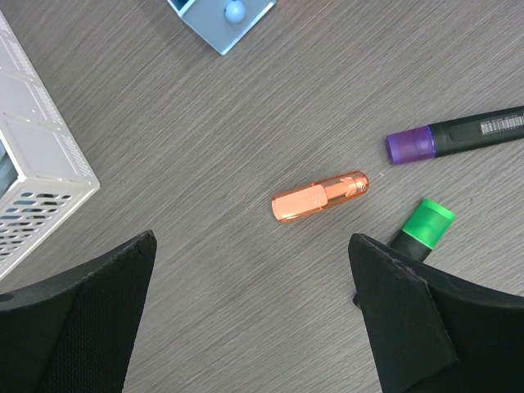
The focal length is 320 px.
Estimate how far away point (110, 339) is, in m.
0.100
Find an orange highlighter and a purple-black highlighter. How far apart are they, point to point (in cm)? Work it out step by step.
Orange highlighter: pixel (300, 202), depth ~ 28.0 cm
Purple-black highlighter: pixel (477, 131), depth ~ 24.2 cm
Gap across the image ~ 14.1 cm
Depth gap = 28.0 - 24.2 = 3.8 cm
Straight-line distance = sqrt(gap across the image**2 + depth gap**2) = sqrt(14.1**2 + 3.8**2) = 14.6 cm
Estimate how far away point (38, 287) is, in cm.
8.3
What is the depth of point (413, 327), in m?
0.091
